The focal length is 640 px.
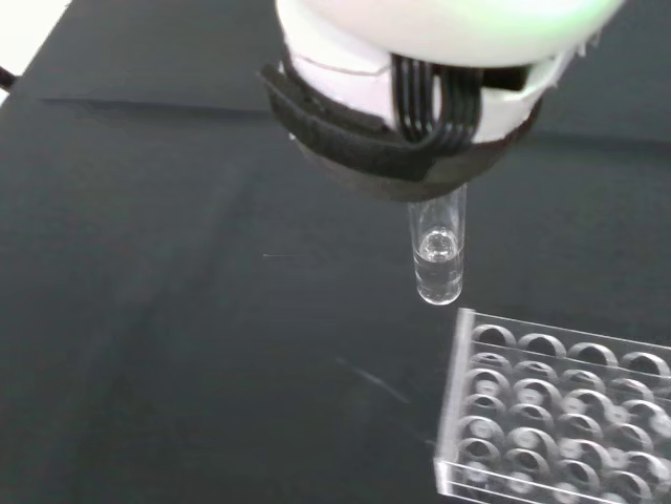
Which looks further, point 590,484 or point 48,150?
point 48,150

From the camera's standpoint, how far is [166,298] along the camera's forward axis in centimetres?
46.2

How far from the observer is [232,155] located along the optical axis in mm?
526

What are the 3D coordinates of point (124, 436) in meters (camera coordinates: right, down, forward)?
(-0.137, 0.117, 0.412)

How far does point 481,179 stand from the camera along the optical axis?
476 millimetres

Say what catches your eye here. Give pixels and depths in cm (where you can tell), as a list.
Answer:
- tube [437,256]
- rack [556,419]: 37.4 cm

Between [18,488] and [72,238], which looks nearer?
[18,488]

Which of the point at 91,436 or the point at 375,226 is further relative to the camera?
the point at 375,226

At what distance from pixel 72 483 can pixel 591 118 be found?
443mm

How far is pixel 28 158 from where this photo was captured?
1.832 feet

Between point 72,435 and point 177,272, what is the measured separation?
129 millimetres

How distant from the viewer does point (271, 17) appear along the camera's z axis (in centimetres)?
61.0

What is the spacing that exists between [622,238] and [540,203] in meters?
0.059

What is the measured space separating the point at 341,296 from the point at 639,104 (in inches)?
10.70

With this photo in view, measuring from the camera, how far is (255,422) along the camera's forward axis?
40.4 cm

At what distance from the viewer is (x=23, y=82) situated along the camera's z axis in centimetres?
61.4

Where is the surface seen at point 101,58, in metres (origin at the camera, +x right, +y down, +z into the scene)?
(-0.226, -0.186, 0.616)

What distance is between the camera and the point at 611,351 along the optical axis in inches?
14.83
